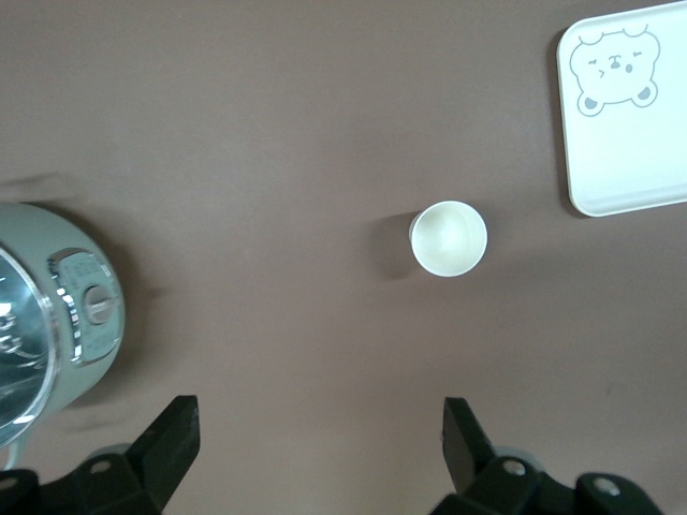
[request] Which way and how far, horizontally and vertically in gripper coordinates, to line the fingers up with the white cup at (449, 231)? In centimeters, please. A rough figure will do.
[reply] 13 centimeters to the right, then 7 centimeters up
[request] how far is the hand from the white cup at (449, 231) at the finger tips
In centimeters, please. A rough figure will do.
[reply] 38 centimeters
